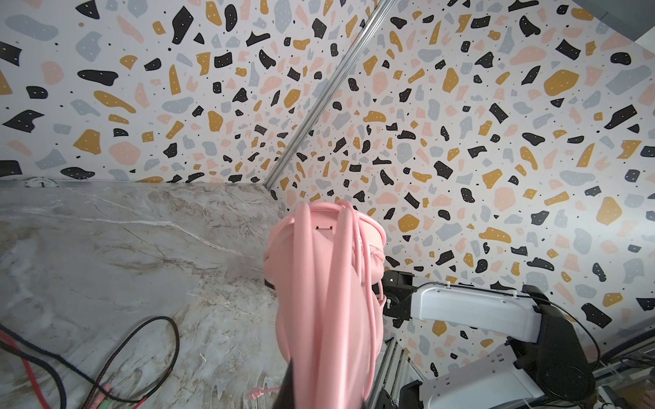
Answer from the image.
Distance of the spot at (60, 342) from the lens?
30.5 centimeters
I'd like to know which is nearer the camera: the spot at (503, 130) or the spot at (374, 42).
the spot at (503, 130)
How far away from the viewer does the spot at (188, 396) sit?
35.2 centimeters
